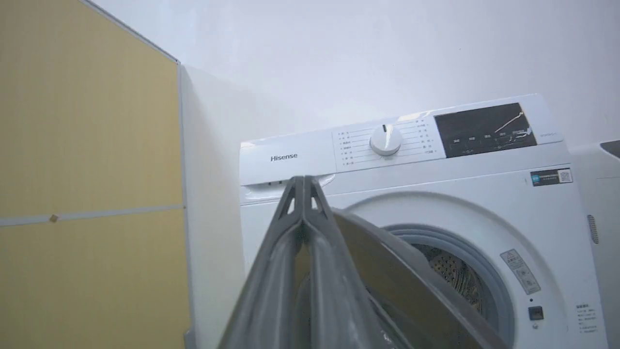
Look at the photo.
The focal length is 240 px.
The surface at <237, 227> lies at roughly 38.7 inches from the camera.
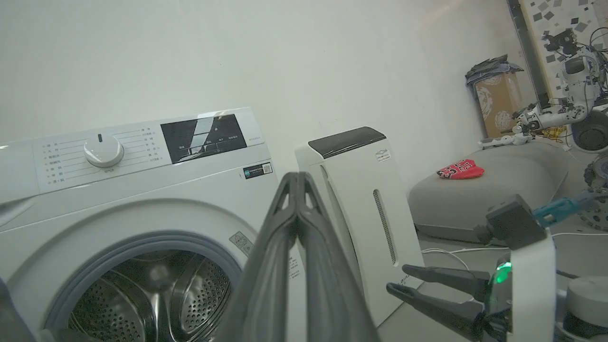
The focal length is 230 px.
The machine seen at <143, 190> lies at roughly 16.0 inches from the camera.
